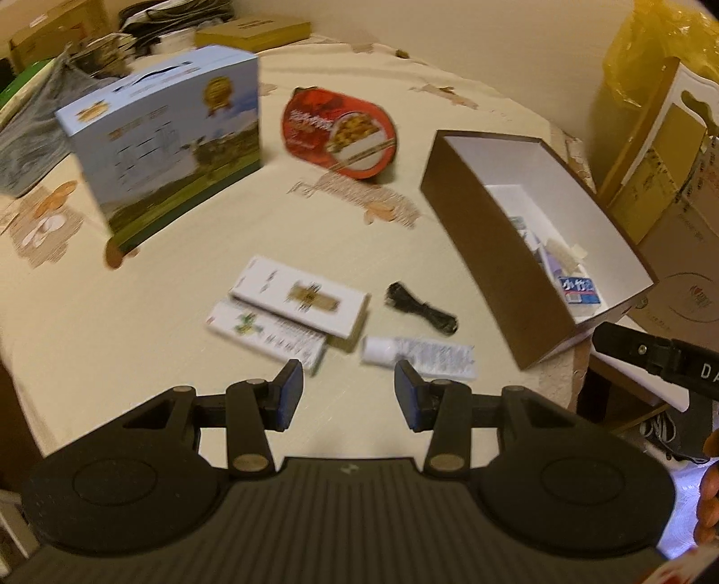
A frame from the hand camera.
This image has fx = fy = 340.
What's the range from the camera to the spot at pixel (583, 86) in metres? Answer in JSON.
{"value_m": 0.730}
How far off is the spot at pixel (270, 88) from whoever took this picture in metres? Answer in JSON.
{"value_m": 0.740}
The spot at pixel (347, 414) is less than 0.2m from camera, true? Answer in JSON.
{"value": false}
